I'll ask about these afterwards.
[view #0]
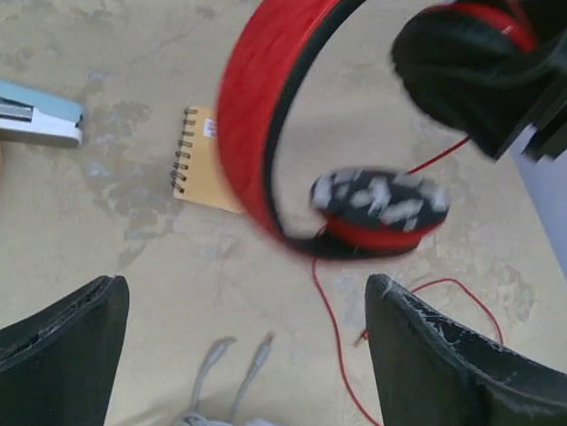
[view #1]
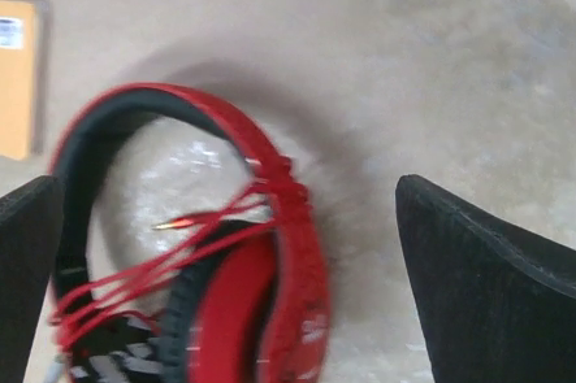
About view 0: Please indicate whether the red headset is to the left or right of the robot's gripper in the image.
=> right
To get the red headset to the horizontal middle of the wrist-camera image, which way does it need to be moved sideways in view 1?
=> right
